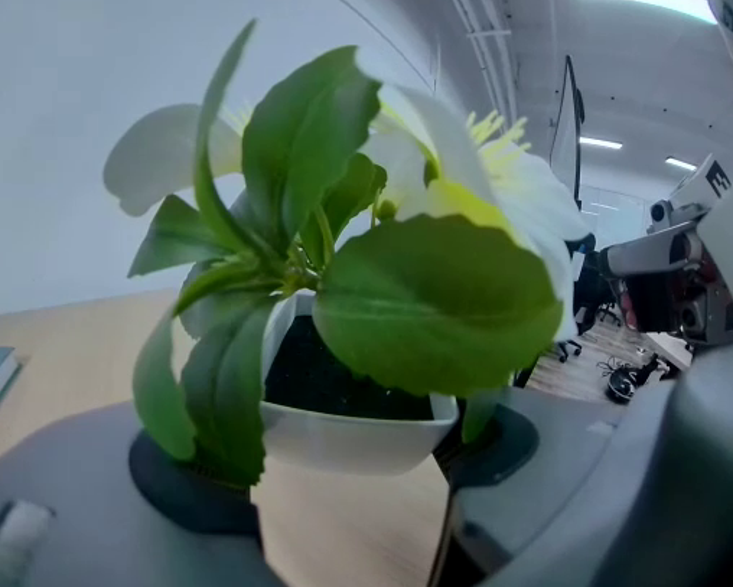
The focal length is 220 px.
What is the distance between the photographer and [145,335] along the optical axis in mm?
263

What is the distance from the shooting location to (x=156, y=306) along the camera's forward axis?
356 mm

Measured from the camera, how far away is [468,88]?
6.398 feet

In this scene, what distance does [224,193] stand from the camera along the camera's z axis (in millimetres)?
523

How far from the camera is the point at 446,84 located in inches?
58.53

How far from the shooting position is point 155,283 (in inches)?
16.99

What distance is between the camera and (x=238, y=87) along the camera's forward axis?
16.61 inches

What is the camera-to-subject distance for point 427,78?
4.041 feet
